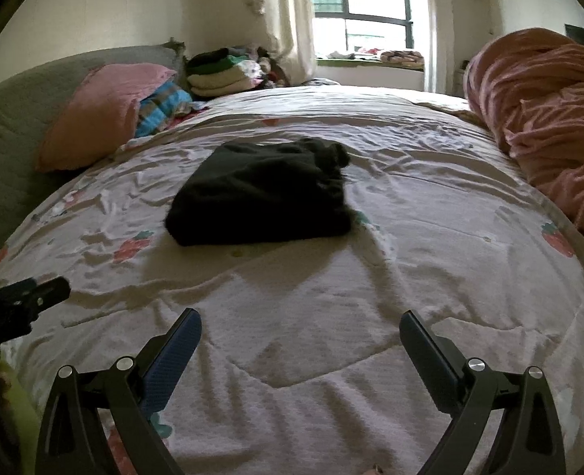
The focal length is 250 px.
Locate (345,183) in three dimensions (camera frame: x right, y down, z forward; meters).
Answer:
(0.079, -0.080, 0.352)

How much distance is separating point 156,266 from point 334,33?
3589mm

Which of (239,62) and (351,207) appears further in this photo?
(239,62)

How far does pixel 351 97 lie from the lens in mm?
1017

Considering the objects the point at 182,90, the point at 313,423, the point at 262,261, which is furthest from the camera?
the point at 182,90

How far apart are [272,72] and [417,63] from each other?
1695 mm

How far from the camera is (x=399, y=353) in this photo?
0.139 m

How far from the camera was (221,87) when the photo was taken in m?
1.562

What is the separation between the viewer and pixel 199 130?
639 mm

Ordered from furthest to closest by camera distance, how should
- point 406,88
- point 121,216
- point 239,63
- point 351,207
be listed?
point 406,88
point 239,63
point 121,216
point 351,207

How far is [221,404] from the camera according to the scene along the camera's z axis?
0.123 metres

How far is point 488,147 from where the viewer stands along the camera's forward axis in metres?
0.481

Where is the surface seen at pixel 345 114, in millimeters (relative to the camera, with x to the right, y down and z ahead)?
(160, -378, 676)

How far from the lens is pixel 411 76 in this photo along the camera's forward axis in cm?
216.0

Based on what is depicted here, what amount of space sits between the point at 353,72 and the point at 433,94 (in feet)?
4.265

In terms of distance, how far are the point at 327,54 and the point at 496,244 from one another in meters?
2.968

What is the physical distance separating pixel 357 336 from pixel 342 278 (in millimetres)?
58

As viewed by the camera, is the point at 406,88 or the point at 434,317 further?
the point at 406,88

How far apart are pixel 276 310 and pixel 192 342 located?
0.291ft

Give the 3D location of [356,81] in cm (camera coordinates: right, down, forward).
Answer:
(71.8, -178.0, 231.8)

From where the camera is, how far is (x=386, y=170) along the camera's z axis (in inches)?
14.45

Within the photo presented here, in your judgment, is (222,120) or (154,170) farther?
(222,120)

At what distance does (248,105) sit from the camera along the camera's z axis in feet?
3.474
